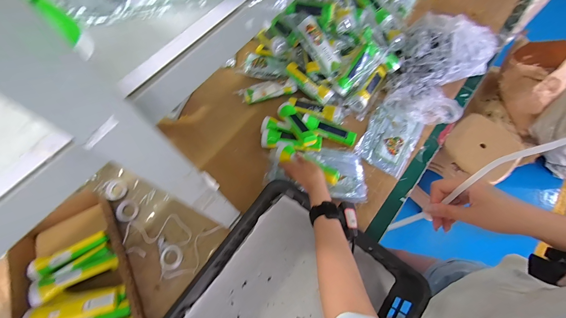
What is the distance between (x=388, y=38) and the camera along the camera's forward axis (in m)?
0.811

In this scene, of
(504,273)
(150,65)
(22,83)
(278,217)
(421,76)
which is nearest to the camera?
(22,83)

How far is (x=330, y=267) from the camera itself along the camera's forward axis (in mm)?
367

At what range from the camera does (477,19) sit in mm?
1007

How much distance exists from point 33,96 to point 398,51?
946mm

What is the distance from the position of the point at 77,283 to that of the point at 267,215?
0.465 meters

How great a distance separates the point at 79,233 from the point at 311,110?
2.688 feet

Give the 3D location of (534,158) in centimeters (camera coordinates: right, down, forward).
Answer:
(145.4, -0.3, 139.2)

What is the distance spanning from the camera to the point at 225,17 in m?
0.231

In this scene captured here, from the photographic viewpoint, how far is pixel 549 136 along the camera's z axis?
3.909 feet

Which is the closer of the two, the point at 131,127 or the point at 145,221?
the point at 131,127

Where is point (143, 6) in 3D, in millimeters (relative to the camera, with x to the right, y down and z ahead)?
(-129, -141, 224)

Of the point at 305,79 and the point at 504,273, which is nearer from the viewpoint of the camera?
the point at 504,273

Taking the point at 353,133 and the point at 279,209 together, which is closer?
the point at 279,209

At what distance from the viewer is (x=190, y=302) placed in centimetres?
53.1

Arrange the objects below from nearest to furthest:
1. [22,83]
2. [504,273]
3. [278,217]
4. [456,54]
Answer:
[22,83]
[504,273]
[278,217]
[456,54]

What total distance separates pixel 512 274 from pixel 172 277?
0.722 metres

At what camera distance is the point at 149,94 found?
8.22 inches

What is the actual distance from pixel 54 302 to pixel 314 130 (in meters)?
0.747

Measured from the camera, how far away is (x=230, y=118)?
79.4 centimetres

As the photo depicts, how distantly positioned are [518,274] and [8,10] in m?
0.683

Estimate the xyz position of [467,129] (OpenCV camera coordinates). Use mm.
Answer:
(913, -147, 1194)

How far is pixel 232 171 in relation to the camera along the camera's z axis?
71.3cm
